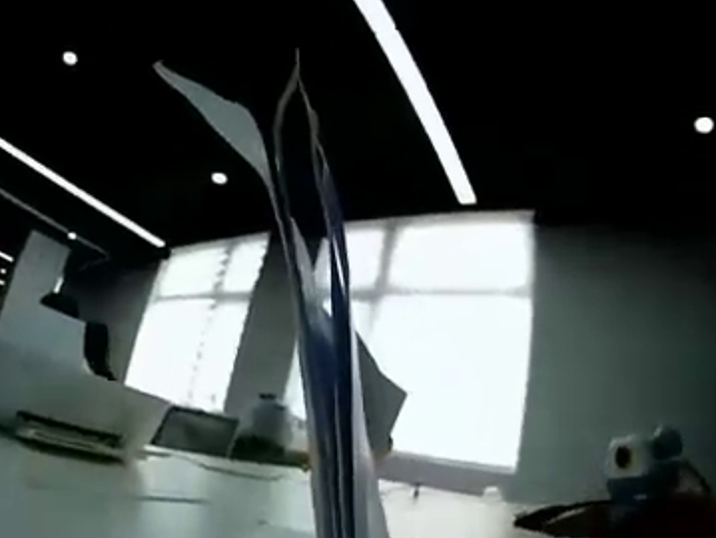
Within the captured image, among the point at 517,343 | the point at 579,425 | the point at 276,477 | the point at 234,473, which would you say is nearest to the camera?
the point at 234,473

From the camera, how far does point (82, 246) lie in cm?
519.1

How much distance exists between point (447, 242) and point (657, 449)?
2.796 meters

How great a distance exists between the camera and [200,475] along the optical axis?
0.777 m

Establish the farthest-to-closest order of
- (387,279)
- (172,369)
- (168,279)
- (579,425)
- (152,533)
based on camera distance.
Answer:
(168,279) > (172,369) > (387,279) > (579,425) > (152,533)

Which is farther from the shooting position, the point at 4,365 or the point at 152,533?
the point at 4,365

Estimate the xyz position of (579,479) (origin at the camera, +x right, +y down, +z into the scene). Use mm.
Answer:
(1242, 1110, 1878)

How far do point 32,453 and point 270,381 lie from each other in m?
2.745

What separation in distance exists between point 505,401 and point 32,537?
8.113 feet

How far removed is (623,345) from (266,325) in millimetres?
2676

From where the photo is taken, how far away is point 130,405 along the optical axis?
0.733m

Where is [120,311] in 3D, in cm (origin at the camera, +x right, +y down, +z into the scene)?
(-298.3, 41.9, 468.0)

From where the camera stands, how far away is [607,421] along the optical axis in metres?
1.961

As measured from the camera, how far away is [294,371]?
3.055m

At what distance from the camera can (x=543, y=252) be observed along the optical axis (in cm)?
267.5

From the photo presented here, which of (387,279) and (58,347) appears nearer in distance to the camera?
(58,347)

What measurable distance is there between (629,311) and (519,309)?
0.727 metres

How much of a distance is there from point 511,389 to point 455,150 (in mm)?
1453

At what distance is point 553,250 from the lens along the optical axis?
264.5 centimetres

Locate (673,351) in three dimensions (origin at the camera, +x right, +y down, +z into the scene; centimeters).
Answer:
(186.7, 39.3, 194.6)

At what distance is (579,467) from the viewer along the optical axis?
1.912 meters

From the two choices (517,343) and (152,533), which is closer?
(152,533)

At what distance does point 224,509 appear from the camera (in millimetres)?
517
